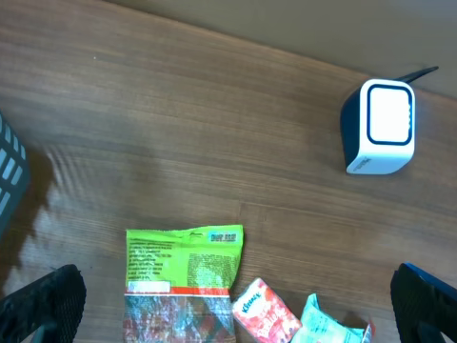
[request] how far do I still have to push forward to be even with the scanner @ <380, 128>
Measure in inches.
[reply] 13.5 inches
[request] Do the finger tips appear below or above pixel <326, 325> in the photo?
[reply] above
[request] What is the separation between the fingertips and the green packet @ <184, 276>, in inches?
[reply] 11.2 inches
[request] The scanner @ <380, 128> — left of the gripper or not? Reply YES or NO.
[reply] NO
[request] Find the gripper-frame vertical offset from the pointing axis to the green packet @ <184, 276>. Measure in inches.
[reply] down: 7.6 inches
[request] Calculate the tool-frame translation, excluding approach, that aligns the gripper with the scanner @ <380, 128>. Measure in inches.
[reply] right: 7.7 inches and down: 2.4 inches
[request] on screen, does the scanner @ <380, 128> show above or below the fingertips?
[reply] above
